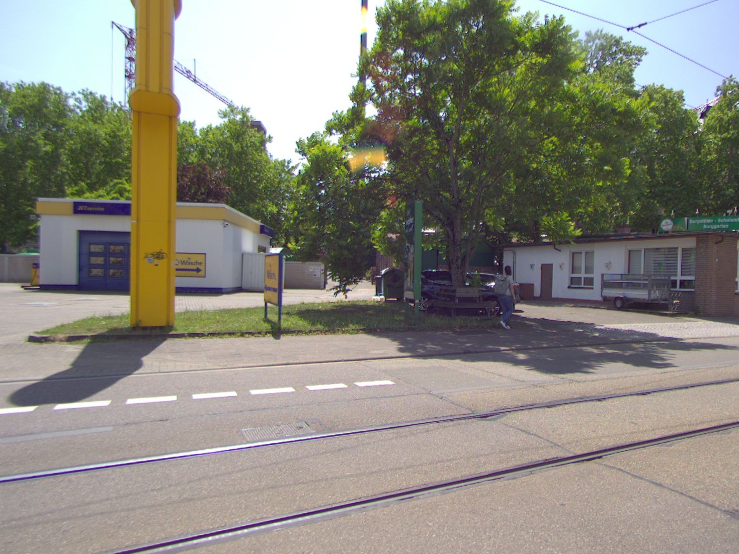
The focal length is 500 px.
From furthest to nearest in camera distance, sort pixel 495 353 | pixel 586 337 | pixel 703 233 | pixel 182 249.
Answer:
pixel 182 249
pixel 703 233
pixel 586 337
pixel 495 353

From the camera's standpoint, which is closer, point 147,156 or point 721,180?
point 147,156

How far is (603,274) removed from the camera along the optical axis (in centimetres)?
2439

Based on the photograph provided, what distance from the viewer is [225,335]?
10632mm

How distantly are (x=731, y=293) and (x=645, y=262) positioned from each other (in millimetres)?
3667

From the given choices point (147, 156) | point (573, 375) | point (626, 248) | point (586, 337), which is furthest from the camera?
point (626, 248)

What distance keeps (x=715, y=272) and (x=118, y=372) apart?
22.4 metres

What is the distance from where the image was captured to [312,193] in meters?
14.8

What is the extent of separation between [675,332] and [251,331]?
11.5 metres

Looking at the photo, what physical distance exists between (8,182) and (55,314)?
44.1 meters

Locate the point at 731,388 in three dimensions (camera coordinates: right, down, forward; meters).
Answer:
(5.02, 1.49, 6.58)

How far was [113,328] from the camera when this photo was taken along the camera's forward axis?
410 inches

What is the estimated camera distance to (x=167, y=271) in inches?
436

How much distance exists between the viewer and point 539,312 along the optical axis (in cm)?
1800

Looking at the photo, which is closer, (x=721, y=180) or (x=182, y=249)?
(x=182, y=249)

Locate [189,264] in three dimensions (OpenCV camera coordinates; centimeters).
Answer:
(-930, -64, 2632)

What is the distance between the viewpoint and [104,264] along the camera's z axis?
26561mm

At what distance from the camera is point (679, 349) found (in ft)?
33.9

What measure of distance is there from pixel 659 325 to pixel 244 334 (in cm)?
1312

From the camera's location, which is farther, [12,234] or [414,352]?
[12,234]

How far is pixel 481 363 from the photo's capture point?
27.1 ft

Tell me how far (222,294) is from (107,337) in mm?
12306

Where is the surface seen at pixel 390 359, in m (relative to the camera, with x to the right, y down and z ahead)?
(0.38, 1.38, 8.66)
